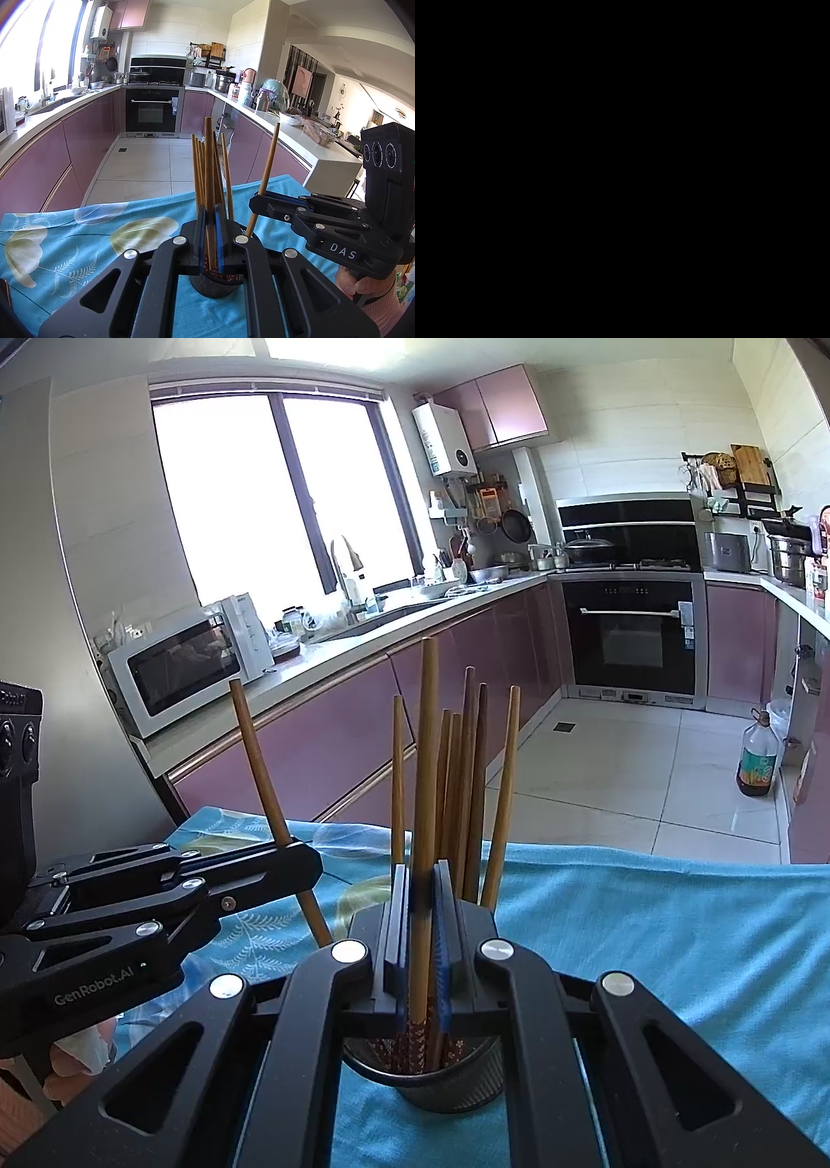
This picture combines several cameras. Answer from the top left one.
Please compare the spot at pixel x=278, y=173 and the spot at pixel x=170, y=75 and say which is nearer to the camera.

The spot at pixel x=278, y=173.

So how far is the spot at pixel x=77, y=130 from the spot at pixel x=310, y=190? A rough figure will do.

About 5 feet.

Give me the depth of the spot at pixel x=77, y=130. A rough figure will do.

About 3 feet.

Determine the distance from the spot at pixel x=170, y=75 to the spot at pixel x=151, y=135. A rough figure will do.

About 3 feet.

